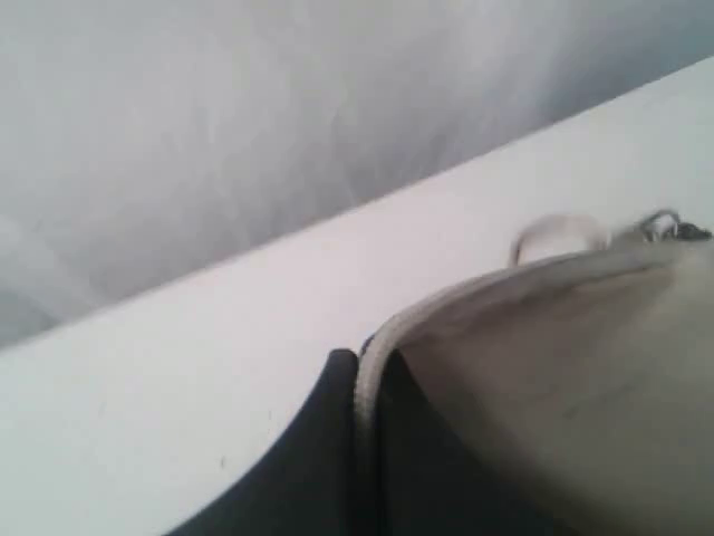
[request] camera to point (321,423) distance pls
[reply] 8.5 cm
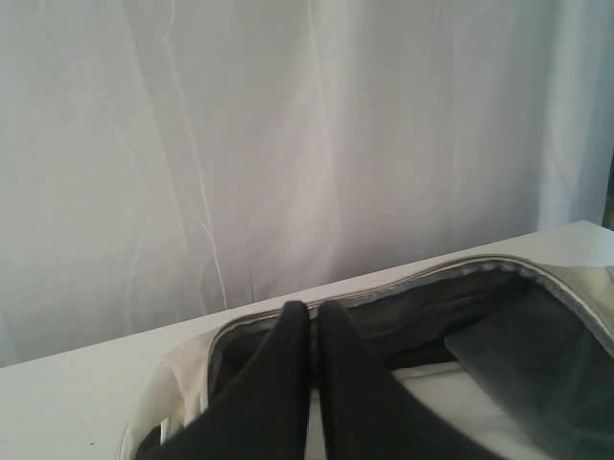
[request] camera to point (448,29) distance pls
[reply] 74.8 cm
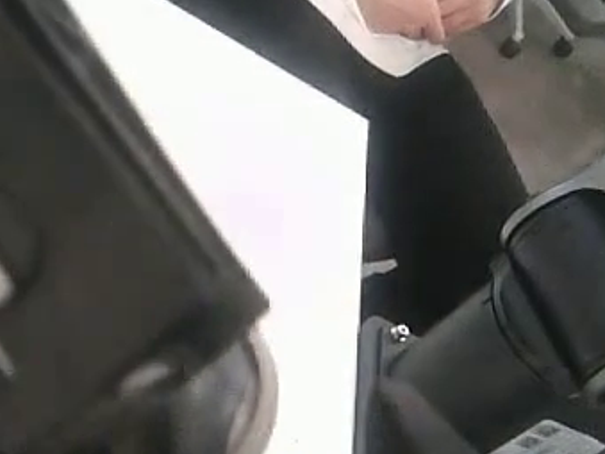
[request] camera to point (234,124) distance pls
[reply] 51.5 cm
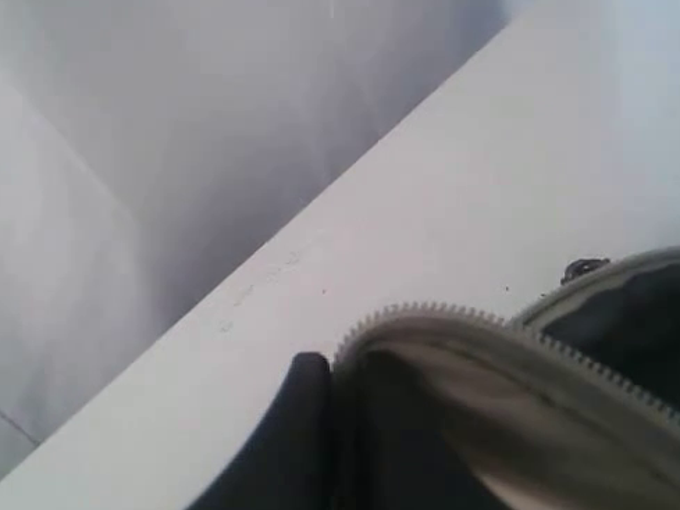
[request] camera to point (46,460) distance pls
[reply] 48.6 cm
